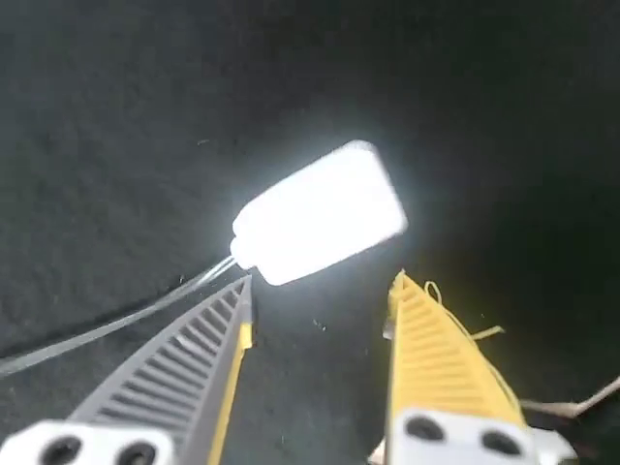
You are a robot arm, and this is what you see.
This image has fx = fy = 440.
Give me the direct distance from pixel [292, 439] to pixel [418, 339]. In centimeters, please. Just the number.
11.9
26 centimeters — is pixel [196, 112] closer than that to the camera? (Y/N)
Y
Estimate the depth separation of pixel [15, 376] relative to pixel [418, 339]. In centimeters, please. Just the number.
9.4
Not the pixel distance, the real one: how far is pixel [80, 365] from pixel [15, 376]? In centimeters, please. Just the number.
3.2
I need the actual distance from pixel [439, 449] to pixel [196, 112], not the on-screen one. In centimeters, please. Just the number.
12.9
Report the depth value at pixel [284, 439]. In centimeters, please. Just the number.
19.2
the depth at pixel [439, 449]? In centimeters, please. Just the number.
6.8
